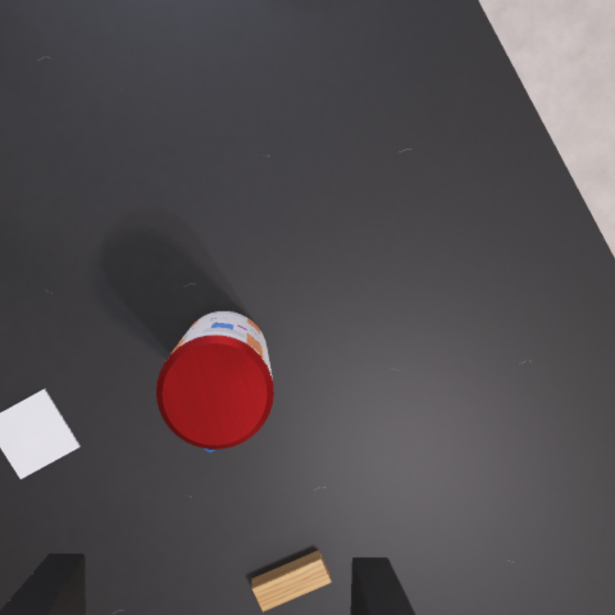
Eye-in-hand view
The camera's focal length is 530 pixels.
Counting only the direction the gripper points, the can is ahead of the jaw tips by 18.4 cm.
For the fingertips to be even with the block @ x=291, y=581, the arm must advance 29.9 cm.
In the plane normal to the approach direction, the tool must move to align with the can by 1.9 cm left and 0.1 cm up.
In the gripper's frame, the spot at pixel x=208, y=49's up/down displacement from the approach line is 22.3 cm up.
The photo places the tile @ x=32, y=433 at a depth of 41.6 cm.
